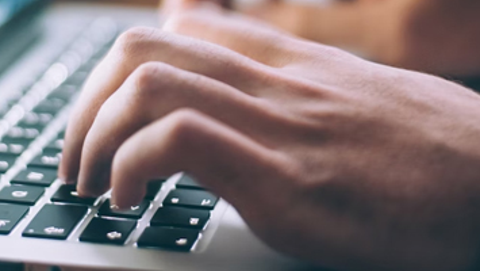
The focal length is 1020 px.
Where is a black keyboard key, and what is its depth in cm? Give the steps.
Pixel: (56, 221)
Edges: (22, 233), (88, 209)
Size in the image = sqrt((88 - 22)^2 + (233 - 209)^2) = 70 px
Real size ≈ 2.1 cm
Distance from the camera = focal length * real size / size in the image = 1020 * 2.1 / 70 = 30.6 cm
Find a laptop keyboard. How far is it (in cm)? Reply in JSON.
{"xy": [34, 184], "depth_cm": 33.6}
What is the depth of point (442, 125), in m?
0.291
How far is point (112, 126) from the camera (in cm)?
29.3
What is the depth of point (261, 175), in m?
0.273
